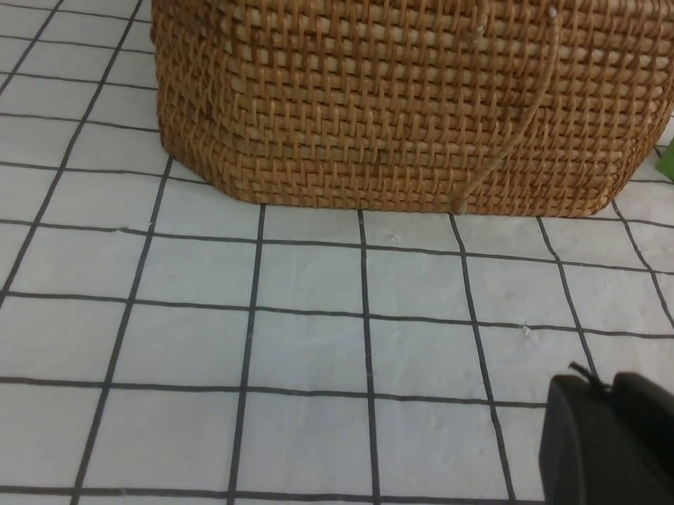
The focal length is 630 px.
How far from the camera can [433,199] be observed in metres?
0.32

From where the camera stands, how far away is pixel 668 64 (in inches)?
11.03

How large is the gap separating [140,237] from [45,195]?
0.171 ft

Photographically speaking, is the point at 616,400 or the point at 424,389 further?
the point at 424,389

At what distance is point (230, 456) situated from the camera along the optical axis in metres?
0.22

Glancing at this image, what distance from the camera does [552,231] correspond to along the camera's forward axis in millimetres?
332

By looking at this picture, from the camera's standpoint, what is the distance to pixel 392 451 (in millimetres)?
231

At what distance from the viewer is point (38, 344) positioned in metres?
0.24

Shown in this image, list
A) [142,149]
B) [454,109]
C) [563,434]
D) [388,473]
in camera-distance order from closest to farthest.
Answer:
[563,434] < [388,473] < [454,109] < [142,149]

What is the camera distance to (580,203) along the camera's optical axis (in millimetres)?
336

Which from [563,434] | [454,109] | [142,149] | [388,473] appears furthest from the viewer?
[142,149]

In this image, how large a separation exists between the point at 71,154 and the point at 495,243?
218mm

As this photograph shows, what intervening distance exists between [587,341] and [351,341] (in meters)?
0.11

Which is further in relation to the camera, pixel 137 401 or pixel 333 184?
pixel 333 184

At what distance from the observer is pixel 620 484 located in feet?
0.25

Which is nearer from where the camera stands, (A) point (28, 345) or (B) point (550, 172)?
(A) point (28, 345)

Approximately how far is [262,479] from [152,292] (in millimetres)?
95

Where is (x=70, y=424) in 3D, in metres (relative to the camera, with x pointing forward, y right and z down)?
(0.223, -0.092, 0.060)

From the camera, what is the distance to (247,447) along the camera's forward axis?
225mm

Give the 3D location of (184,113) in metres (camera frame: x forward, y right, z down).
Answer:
(0.309, -0.073, -0.067)

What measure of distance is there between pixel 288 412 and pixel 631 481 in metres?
0.17

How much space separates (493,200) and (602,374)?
0.337 feet

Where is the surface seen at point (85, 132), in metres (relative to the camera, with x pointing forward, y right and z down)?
(0.339, -0.132, -0.063)
